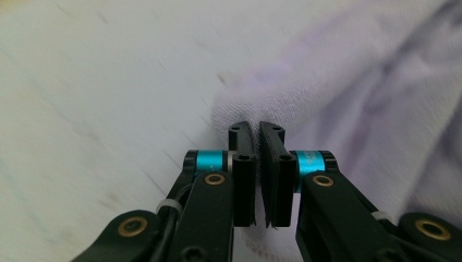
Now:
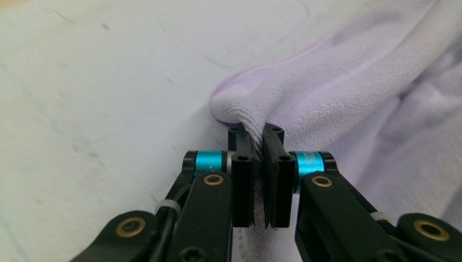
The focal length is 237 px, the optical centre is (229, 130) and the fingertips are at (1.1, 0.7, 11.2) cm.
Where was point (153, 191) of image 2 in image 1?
[153, 173]
